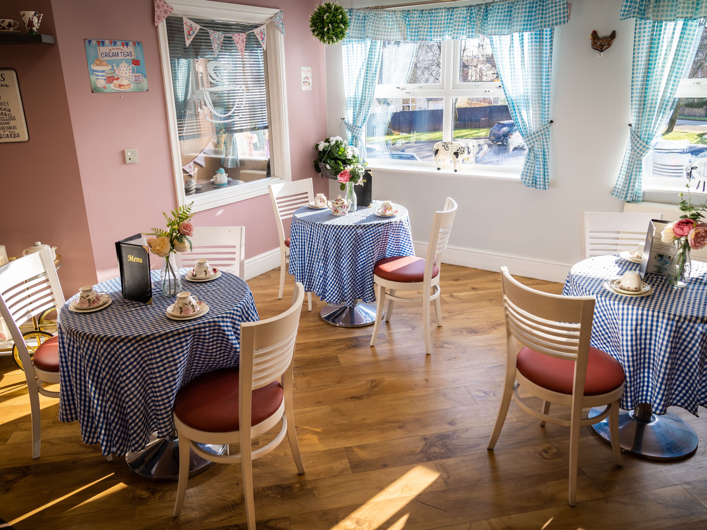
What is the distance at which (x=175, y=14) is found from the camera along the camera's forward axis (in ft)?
12.5

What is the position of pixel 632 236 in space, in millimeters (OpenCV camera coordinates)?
(1620, -168, 3168)

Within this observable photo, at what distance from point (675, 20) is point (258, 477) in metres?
3.77

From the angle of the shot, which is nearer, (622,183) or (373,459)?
(373,459)

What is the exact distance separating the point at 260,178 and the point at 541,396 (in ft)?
11.2

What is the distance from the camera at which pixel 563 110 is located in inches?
165

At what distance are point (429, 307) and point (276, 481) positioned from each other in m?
1.76

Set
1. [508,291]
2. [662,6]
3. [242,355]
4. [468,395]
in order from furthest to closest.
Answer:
[662,6]
[468,395]
[508,291]
[242,355]

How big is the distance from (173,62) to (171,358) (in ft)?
8.98

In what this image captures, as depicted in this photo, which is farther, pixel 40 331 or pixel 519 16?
pixel 519 16

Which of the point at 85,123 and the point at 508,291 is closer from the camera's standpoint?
the point at 508,291

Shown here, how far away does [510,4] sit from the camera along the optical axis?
4.11 meters

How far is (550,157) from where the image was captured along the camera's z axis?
4.34 meters

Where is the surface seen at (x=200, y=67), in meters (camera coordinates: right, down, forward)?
(-1.20, -1.55, 4.16)

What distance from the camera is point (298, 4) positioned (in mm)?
4713

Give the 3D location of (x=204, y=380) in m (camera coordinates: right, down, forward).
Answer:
(-0.61, 0.47, 2.18)

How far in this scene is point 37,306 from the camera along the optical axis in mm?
2581

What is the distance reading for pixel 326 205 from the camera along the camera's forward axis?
390cm

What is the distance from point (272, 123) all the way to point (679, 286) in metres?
3.56

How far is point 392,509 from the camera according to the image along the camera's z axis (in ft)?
7.18

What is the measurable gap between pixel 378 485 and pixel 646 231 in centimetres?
205

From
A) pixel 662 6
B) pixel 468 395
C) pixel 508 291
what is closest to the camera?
pixel 508 291

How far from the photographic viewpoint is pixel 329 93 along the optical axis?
5.19m
